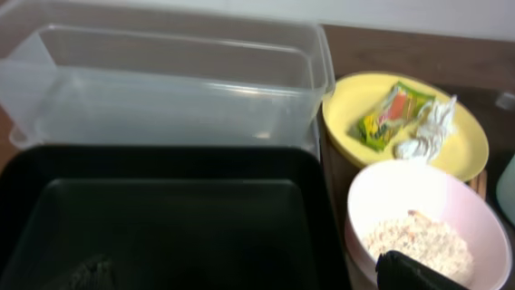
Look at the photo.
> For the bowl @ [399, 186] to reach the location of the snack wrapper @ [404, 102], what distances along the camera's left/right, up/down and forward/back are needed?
5.9 cm to the right, 9.9 cm up, 9.9 cm forward
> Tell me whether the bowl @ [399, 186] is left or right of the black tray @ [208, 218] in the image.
right
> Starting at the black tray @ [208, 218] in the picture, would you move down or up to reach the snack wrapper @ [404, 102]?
up
